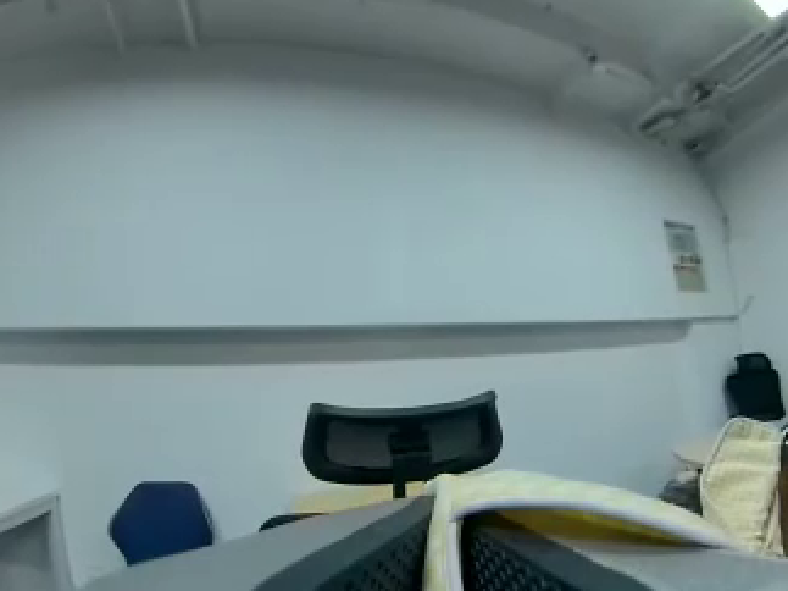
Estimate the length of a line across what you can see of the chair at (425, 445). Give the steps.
Real span ≈ 34.5 cm
Opposite edges: (303, 454), (500, 440)
Span in the image = √((500 - 303)² + (454 - 440)²) = 197 px
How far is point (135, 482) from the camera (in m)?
1.284
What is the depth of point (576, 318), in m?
2.050
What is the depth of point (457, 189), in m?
1.941
